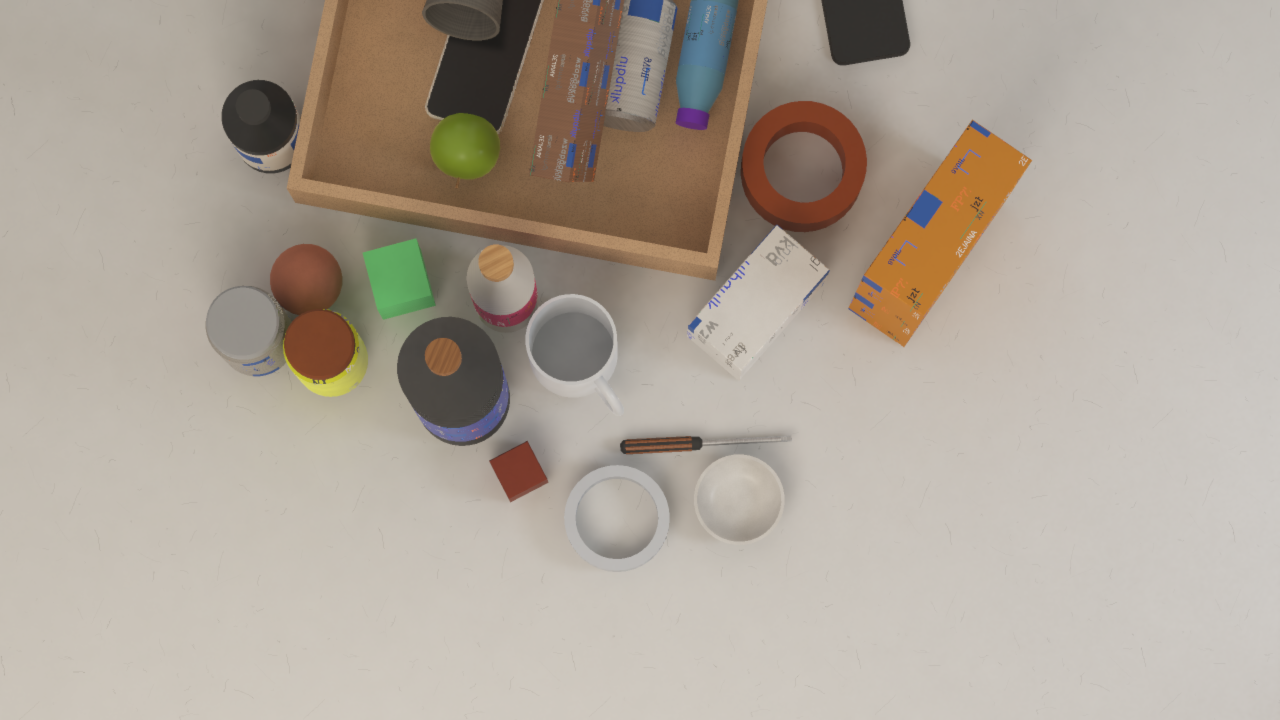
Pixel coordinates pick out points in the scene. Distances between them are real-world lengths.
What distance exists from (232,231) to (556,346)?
32.2 cm

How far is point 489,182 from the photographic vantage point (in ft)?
9.727

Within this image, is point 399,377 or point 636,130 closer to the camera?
point 399,377

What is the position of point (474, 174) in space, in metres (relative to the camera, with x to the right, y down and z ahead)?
(-0.153, -0.171, 2.923)

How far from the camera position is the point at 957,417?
2940mm

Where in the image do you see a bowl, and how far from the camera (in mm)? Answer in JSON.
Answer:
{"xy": [739, 499], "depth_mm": 2926}

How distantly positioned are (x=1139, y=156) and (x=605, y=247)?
1.691 feet

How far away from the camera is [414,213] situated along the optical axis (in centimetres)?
289.6

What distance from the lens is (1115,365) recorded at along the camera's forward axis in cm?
294.7

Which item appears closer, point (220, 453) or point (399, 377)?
point (399, 377)

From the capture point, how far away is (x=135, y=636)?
2.913 meters

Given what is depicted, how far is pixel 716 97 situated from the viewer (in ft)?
9.677

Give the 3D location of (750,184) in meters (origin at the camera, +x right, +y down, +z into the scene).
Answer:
(0.102, -0.162, 2.919)

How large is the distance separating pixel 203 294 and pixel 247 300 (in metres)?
0.132

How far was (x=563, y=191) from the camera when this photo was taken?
296.4cm

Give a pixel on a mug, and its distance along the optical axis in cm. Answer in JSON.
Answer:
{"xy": [574, 348], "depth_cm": 294.4}

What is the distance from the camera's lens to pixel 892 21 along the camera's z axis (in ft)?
9.776

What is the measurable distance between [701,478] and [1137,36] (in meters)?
0.590
